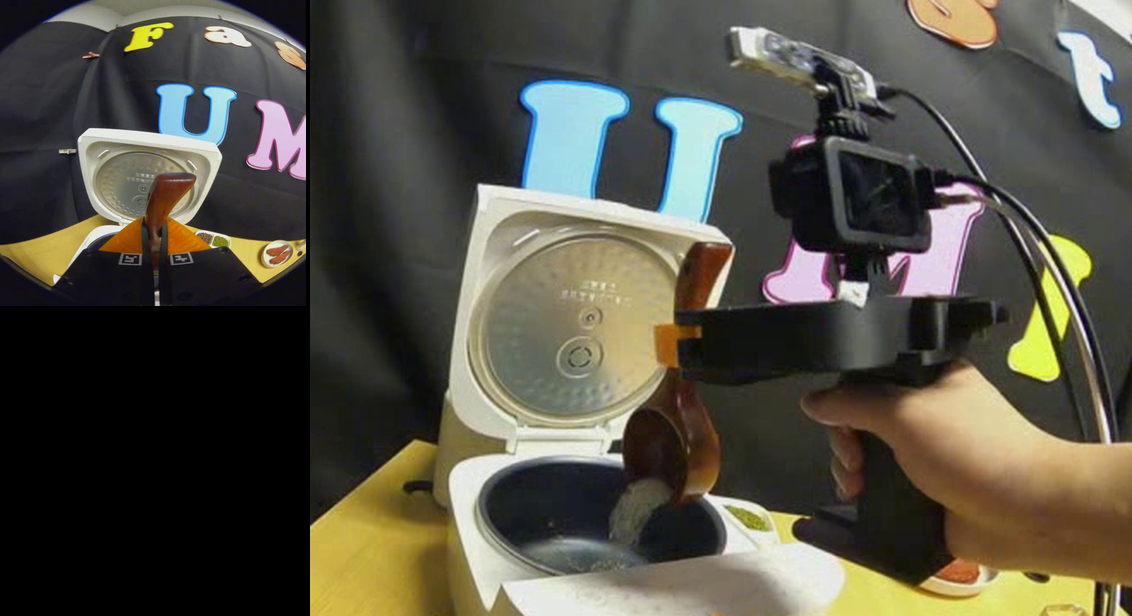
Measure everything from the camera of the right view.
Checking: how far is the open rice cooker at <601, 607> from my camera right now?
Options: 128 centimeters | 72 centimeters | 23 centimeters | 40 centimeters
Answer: 23 centimeters
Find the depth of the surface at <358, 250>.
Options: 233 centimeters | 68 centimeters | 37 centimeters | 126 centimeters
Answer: 68 centimeters
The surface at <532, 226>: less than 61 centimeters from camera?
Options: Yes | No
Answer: Yes
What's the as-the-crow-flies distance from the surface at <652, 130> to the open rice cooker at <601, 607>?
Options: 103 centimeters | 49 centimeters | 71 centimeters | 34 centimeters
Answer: 71 centimeters
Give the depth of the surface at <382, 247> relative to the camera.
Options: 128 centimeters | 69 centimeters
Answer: 69 centimeters
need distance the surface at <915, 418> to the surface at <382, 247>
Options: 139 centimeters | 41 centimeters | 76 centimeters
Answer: 76 centimeters
